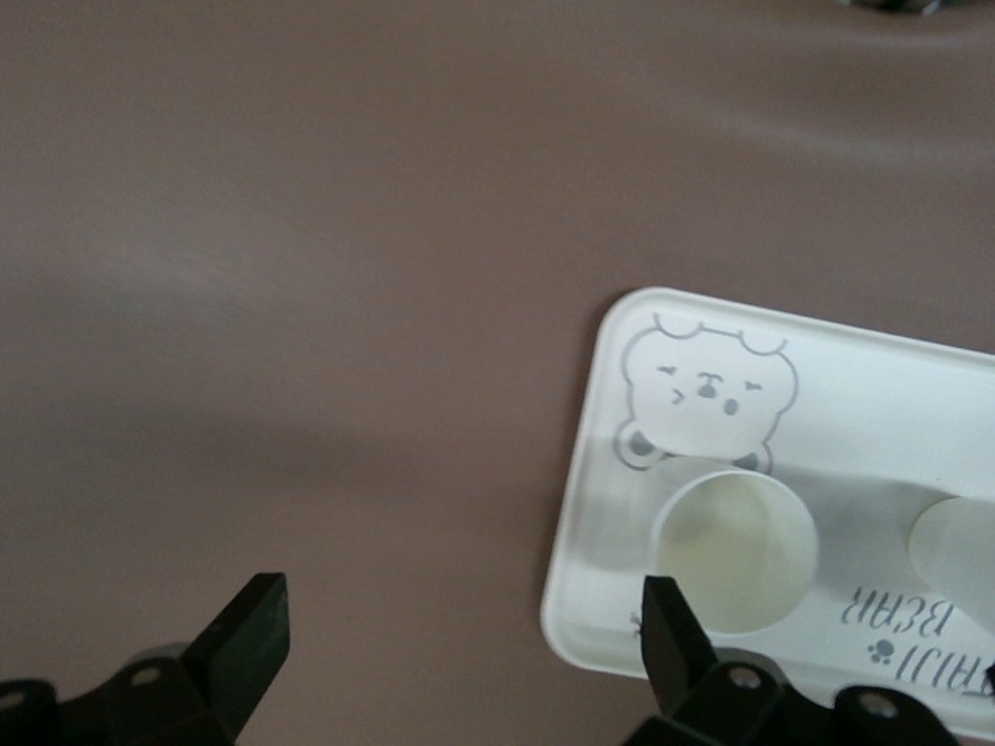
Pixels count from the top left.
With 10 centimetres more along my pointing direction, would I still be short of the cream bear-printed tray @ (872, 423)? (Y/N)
Y.
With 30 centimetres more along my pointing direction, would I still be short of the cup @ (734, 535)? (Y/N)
N.
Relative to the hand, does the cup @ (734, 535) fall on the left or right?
Right.
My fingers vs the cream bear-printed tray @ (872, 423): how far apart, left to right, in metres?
Right by 0.226 metres.
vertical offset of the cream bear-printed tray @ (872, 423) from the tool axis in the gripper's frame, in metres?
Up by 0.020 metres.
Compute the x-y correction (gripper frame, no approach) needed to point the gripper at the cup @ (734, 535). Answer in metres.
Right by 0.144 metres / down by 0.044 metres.
